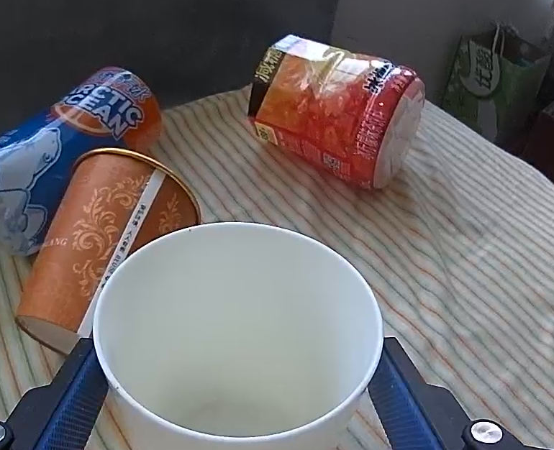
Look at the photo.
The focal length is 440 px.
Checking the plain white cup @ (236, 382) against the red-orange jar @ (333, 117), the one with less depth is the plain white cup.
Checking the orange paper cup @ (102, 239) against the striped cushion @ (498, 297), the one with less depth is the orange paper cup.
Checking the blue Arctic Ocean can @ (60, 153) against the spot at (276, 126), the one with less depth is the blue Arctic Ocean can @ (60, 153).
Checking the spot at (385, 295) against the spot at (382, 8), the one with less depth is the spot at (385, 295).
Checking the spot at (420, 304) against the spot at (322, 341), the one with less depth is the spot at (322, 341).
